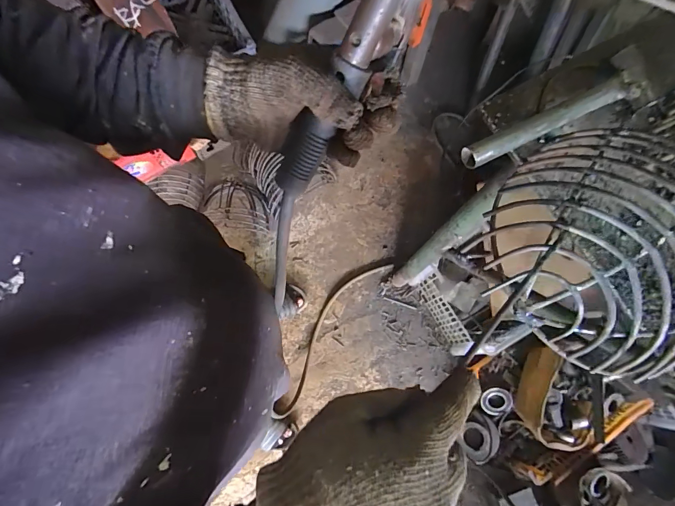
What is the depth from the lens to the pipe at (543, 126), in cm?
40.5
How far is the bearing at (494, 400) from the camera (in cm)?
112.1
